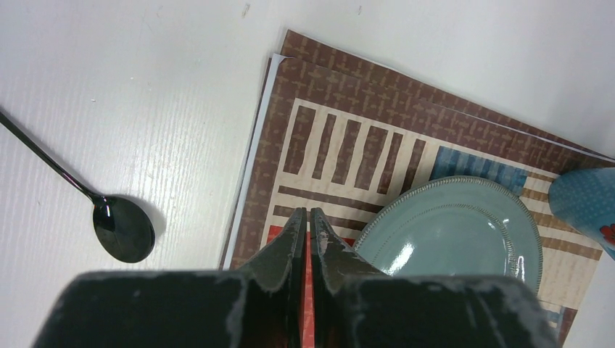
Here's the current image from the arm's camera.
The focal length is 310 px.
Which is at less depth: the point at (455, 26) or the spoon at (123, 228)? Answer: The spoon at (123, 228)
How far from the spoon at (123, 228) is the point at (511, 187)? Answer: ~13.7 inches
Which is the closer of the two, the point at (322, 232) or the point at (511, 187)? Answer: The point at (322, 232)
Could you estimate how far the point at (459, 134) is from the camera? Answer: ~11.3 inches
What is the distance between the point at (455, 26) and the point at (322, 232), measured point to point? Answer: ~9.8 inches
